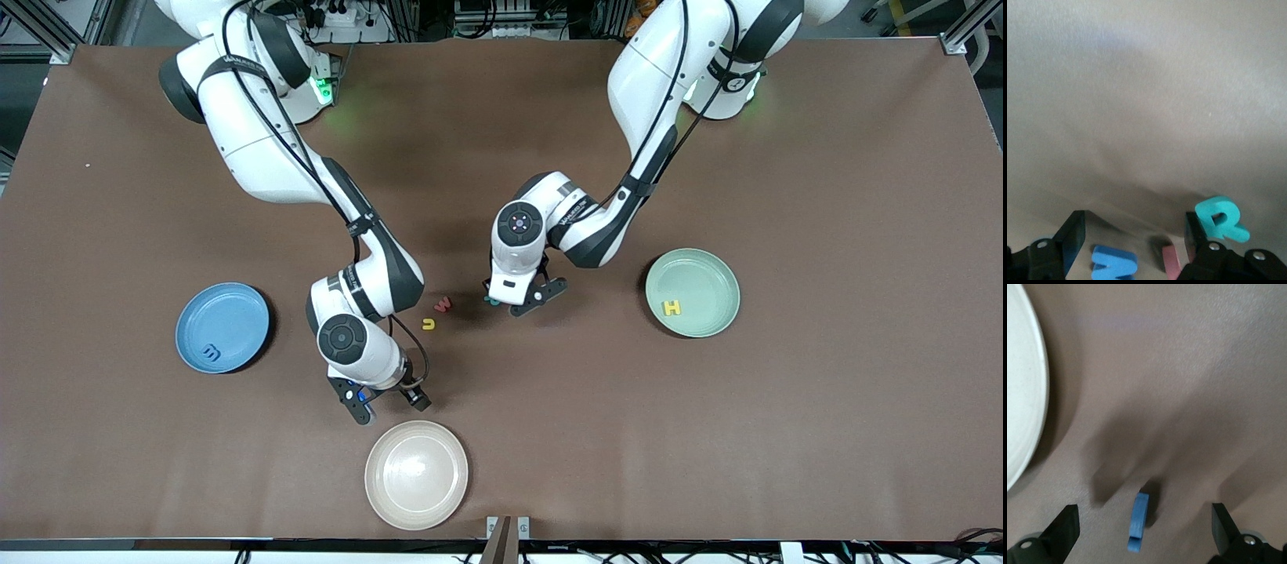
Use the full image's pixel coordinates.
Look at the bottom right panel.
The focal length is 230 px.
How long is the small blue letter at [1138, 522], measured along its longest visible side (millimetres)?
37 millimetres
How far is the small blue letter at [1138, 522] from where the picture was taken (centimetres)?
13.9 centimetres
